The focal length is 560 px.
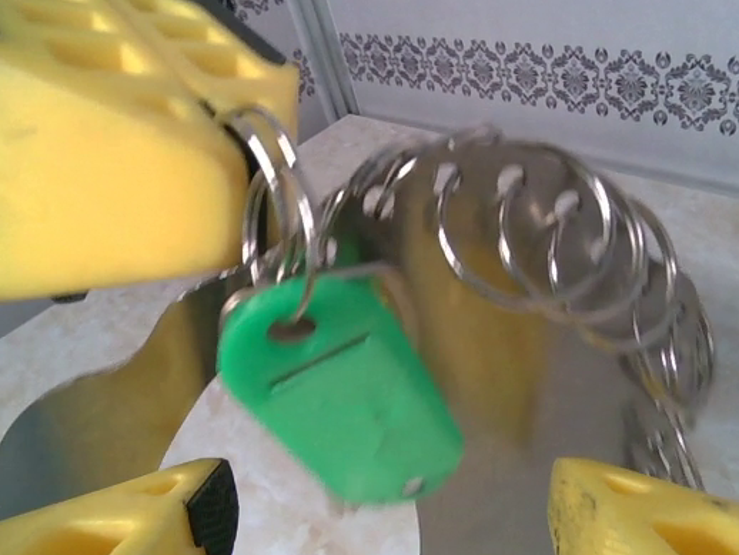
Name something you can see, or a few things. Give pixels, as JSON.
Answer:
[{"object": "small split ring", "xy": [281, 233]}, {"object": "small key", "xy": [338, 390]}]

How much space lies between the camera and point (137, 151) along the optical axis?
0.067 meters

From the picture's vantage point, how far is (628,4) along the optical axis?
48.0 cm

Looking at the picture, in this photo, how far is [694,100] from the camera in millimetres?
485

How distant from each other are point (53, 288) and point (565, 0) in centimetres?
56.6

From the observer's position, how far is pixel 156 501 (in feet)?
0.250

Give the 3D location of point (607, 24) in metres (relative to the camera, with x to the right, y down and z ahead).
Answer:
(0.219, -0.233, 0.505)

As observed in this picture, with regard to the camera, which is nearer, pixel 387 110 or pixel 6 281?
pixel 6 281

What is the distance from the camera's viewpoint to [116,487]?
81 mm

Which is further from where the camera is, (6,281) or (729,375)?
(729,375)

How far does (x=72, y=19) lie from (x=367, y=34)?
28.71 inches

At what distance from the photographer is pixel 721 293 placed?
398 millimetres

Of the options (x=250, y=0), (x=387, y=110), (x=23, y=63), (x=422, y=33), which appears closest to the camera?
(x=23, y=63)

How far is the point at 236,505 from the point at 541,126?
0.609 metres

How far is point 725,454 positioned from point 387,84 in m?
0.624

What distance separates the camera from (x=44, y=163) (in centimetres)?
6.8

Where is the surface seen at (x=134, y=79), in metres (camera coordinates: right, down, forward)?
(-0.031, -0.026, 0.074)

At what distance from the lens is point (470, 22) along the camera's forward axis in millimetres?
618
